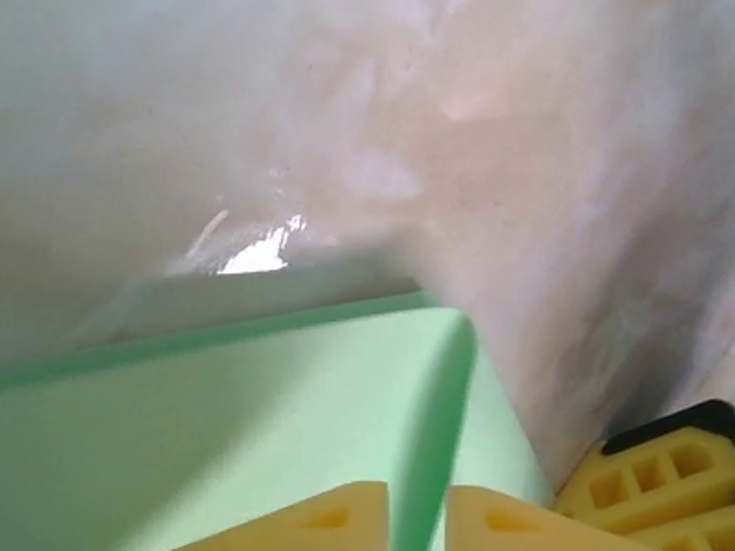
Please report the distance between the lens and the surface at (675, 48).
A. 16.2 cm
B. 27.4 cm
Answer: A. 16.2 cm
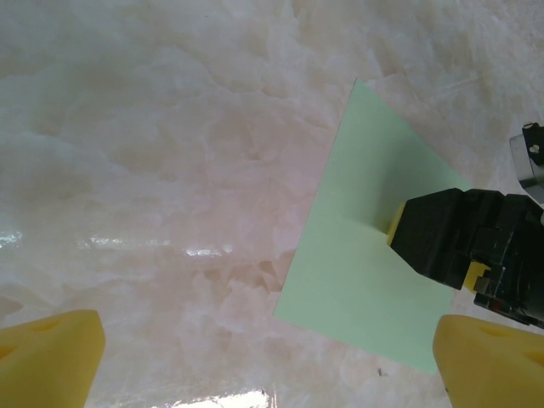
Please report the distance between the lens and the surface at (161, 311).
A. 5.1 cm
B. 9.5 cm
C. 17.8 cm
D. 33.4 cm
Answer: C. 17.8 cm
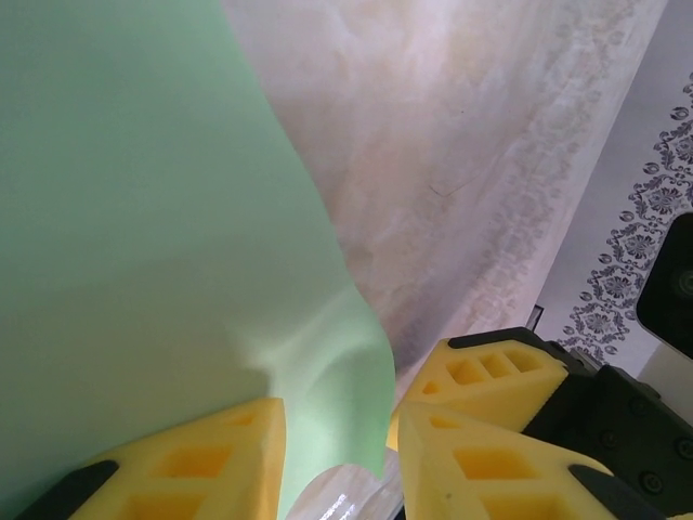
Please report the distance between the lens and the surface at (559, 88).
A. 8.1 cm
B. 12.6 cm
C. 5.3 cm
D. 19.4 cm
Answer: D. 19.4 cm
